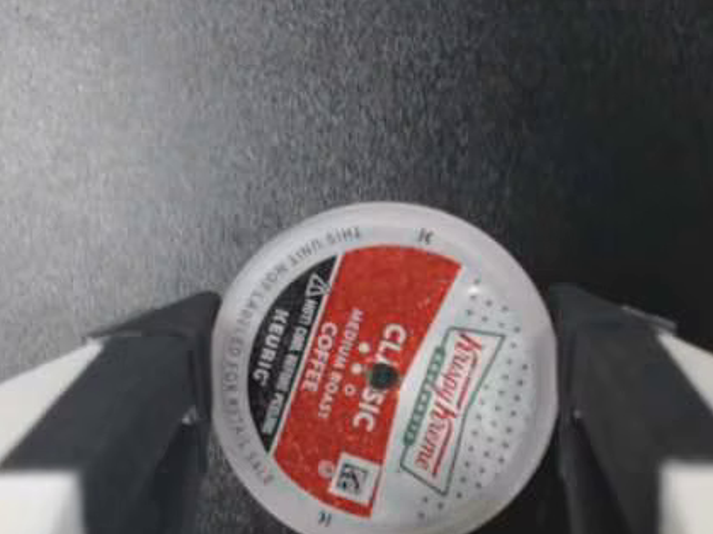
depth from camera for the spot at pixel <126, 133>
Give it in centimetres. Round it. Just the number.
24
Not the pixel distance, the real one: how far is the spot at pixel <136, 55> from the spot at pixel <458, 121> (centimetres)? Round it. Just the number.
7
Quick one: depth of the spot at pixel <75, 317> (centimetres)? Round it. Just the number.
24
